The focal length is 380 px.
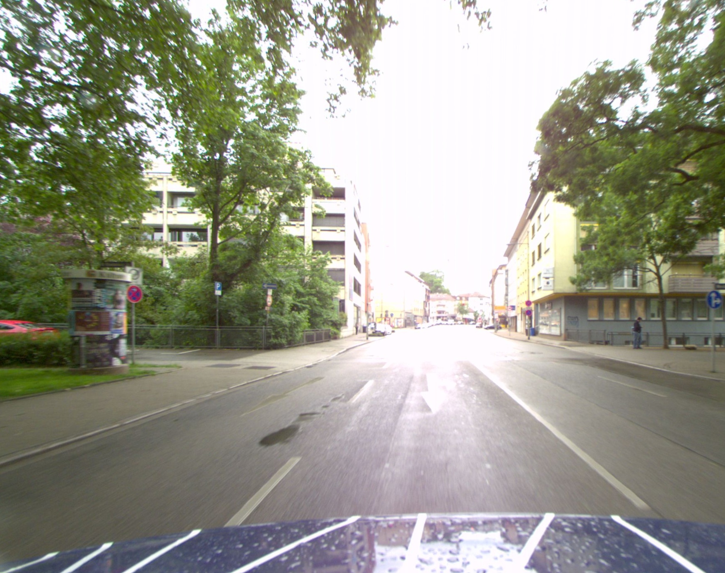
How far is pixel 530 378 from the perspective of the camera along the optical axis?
1005 cm

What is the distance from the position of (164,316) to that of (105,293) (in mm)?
16245

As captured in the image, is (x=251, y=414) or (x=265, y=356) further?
(x=265, y=356)

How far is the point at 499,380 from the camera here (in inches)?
384

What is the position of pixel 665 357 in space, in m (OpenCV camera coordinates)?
(14.13, 3.23, 15.26)

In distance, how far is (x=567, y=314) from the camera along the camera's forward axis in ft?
91.8

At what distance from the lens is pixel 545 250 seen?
31.6 meters

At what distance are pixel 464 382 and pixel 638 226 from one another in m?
12.3

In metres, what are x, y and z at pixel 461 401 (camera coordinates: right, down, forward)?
(2.12, 2.40, 7.47)

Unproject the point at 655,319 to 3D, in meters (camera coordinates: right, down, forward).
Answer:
(23.78, 2.50, 27.02)

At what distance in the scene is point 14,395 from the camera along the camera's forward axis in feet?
28.8

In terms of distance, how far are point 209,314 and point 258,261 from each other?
155 inches

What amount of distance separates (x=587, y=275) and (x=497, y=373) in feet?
53.2

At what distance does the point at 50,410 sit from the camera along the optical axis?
26.0 ft

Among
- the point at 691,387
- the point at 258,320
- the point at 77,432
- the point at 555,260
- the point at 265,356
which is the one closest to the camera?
the point at 77,432

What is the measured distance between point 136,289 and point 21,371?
4183mm

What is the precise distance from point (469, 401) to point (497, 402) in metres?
0.59

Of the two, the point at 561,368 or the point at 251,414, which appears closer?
the point at 251,414

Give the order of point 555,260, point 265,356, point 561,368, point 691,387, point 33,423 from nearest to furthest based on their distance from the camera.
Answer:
point 33,423 → point 691,387 → point 561,368 → point 265,356 → point 555,260

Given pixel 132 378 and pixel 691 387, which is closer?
pixel 691 387

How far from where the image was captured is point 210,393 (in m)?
9.59

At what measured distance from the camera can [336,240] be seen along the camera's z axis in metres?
43.7

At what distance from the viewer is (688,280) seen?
25.3m
